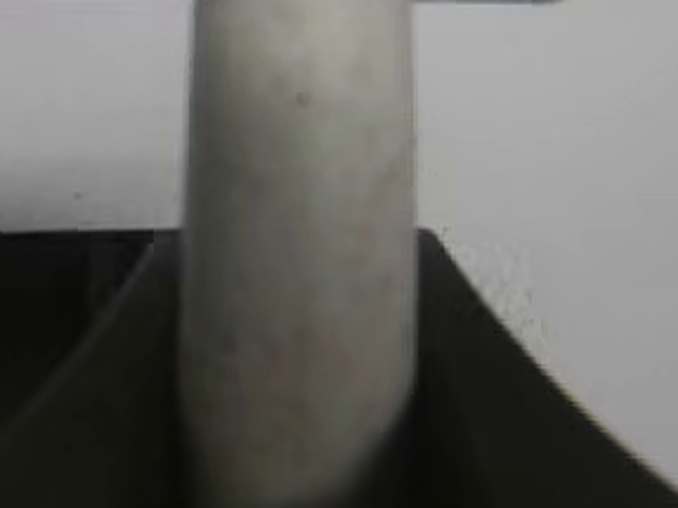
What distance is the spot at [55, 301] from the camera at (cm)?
30.9
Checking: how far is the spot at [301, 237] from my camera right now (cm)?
8.8
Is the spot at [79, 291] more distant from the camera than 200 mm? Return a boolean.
true
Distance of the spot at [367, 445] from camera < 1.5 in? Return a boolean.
false
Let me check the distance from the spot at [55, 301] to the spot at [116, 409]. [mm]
230
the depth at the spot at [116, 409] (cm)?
8.7
